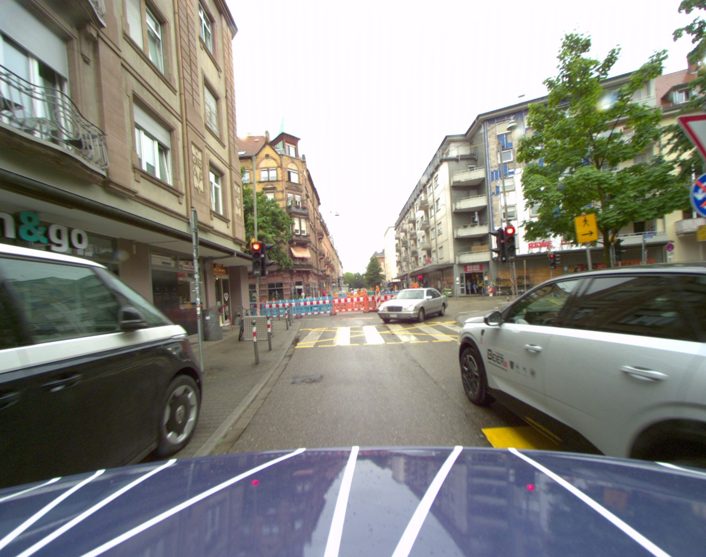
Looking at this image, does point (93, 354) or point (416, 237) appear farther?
point (416, 237)

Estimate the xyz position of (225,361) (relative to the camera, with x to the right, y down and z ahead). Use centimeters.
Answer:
(-318, 207, 756)

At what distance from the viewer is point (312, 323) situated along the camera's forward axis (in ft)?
51.7

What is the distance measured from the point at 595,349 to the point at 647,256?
3186cm

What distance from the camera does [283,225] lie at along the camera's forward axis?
1279 inches

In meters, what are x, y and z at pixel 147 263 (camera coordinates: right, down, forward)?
(-5.53, -0.38, 8.33)

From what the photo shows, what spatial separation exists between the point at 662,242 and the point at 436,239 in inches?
760

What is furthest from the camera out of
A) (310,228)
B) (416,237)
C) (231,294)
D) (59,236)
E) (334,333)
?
(416,237)

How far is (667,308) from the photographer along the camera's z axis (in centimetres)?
163

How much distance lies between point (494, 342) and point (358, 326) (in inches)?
413

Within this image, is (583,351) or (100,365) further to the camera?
(583,351)

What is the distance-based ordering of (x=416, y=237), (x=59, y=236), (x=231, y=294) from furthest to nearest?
(x=416, y=237)
(x=231, y=294)
(x=59, y=236)

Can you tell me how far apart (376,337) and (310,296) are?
29.8 m

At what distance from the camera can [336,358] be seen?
23.9ft

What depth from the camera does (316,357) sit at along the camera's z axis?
7460 mm

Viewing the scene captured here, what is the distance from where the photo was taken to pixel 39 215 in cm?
474

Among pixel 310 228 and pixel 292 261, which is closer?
pixel 292 261

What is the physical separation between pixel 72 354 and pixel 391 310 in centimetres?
1155

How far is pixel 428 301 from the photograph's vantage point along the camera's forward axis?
13.5 m

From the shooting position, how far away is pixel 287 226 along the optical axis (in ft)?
109

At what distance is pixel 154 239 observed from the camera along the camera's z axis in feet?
23.3

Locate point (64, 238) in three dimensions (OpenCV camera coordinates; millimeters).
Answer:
(-5091, -700, 5477)

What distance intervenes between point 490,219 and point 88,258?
30551mm
